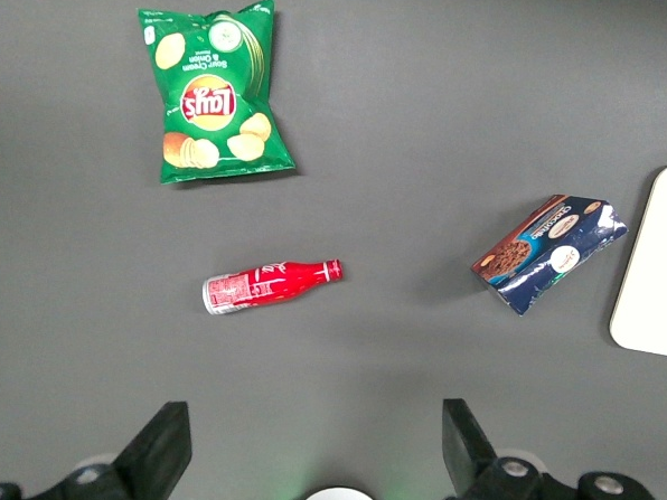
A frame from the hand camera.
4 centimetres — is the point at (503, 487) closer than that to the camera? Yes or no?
no
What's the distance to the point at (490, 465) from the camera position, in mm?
104 millimetres
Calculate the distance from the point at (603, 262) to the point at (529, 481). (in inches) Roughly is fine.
20 inches
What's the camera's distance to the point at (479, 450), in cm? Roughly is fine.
11 centimetres
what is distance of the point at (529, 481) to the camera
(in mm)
96 millimetres
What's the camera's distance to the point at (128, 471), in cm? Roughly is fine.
11 centimetres
